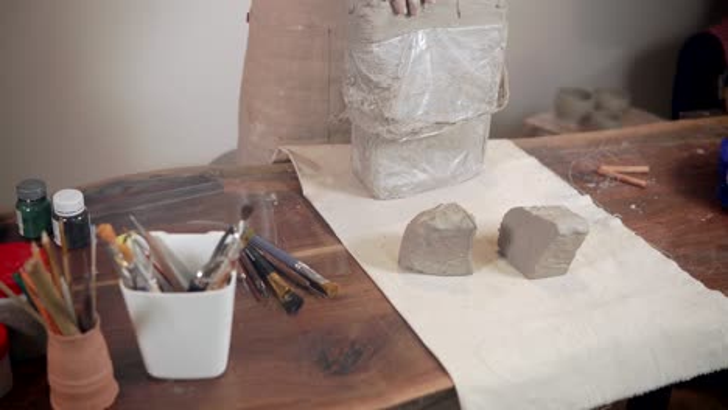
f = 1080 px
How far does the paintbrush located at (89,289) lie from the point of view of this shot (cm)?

90.5 centimetres.

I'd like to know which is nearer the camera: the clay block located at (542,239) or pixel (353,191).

The clay block located at (542,239).

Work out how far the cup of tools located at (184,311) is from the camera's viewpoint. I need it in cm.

94.2 centimetres.

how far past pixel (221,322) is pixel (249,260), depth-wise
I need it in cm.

17.0 centimetres.

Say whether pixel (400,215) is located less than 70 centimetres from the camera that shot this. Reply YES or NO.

NO.

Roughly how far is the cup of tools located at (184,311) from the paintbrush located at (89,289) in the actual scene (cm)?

8.5 centimetres.

